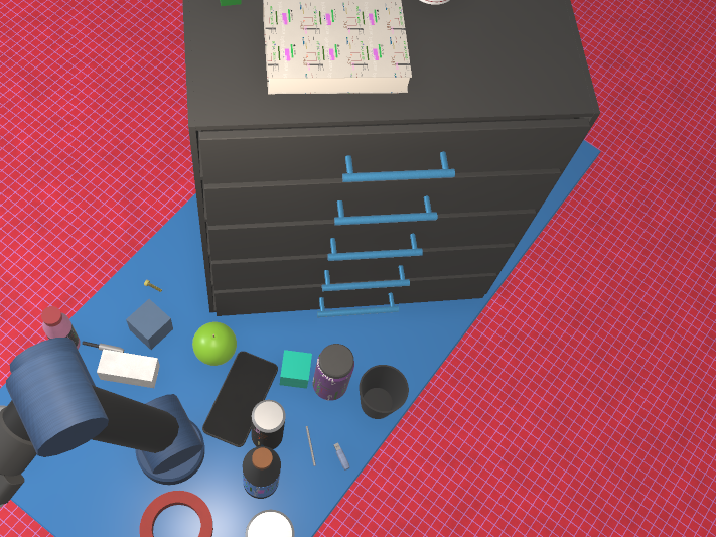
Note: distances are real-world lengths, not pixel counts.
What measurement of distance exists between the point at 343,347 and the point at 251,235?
26.3cm

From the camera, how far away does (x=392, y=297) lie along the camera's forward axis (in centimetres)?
155.8

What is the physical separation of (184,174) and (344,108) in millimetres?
1425

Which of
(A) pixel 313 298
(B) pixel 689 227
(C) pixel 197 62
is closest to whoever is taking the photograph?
(C) pixel 197 62

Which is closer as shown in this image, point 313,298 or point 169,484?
point 169,484

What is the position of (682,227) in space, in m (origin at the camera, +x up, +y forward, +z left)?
(0.119, 2.533, -0.936)

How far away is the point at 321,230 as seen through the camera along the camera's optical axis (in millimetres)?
1302

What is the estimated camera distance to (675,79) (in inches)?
108.49

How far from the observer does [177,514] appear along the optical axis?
4.697 ft

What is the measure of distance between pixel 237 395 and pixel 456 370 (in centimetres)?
89.2

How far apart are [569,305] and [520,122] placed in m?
1.364

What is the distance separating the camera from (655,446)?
225.0 cm

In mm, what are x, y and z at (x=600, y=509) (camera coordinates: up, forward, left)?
(-594, 2168, -599)

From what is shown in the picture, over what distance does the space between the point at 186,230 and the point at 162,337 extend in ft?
0.708

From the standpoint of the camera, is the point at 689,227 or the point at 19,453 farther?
the point at 689,227

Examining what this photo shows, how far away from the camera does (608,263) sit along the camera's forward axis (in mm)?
2457

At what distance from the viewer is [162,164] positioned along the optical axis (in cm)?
242.8

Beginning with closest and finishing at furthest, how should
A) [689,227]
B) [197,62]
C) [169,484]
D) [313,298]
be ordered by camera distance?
[197,62], [169,484], [313,298], [689,227]

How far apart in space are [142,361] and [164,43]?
138.7 centimetres

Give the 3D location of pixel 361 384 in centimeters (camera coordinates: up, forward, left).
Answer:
(-19.2, 146.4, -0.5)

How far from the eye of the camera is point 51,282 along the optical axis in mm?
2254

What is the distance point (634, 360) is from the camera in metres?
2.344
